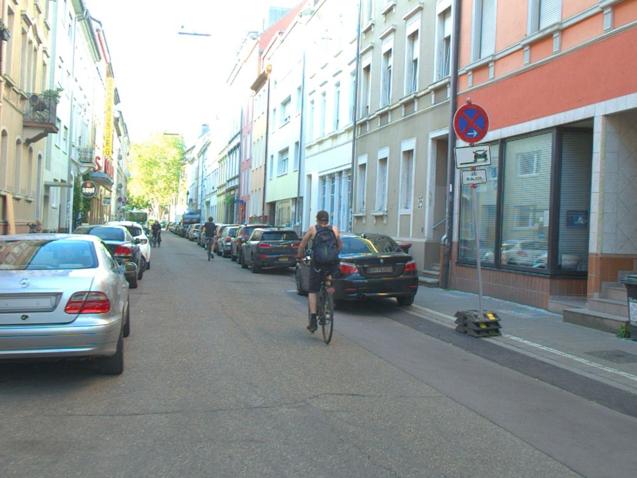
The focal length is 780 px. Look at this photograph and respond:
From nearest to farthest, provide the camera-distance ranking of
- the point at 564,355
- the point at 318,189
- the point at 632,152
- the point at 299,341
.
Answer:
the point at 564,355, the point at 299,341, the point at 632,152, the point at 318,189

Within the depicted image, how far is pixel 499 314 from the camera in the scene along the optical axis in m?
14.4

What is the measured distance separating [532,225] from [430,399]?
29.5ft

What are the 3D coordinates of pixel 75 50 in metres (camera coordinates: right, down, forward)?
(-13.15, -9.72, 41.27)

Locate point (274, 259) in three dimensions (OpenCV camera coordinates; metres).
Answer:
(-1.46, 0.65, 25.57)

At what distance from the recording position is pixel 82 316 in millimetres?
6981

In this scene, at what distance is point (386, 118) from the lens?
2555 centimetres

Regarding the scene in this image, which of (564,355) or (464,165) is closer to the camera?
(564,355)

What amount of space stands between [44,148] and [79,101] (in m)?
15.6

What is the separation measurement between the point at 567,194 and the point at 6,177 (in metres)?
16.7

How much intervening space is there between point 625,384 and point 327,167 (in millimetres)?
25836

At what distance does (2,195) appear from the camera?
22412mm

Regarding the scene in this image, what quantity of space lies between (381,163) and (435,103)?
5210 millimetres

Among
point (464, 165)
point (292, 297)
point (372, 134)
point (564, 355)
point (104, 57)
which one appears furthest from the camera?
point (104, 57)

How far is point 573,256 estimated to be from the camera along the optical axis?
15063 mm

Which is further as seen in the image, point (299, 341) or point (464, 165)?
point (464, 165)

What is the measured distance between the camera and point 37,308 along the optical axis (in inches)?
271

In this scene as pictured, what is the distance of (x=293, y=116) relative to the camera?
136ft

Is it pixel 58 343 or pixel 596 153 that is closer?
pixel 58 343

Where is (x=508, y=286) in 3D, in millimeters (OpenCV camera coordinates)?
(4042, 964, 16723)

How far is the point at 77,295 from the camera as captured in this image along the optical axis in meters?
6.99

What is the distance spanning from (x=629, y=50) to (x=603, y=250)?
3179 millimetres

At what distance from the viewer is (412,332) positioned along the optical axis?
510 inches
